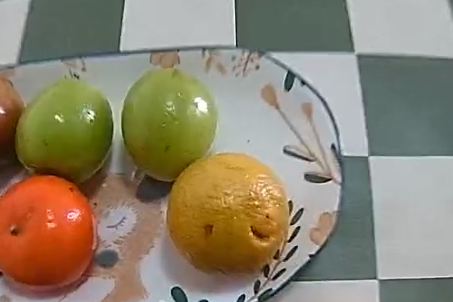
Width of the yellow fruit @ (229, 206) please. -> 2.2 in
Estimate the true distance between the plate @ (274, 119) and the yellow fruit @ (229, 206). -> 3.6 in
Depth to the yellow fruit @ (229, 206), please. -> 9.1 in
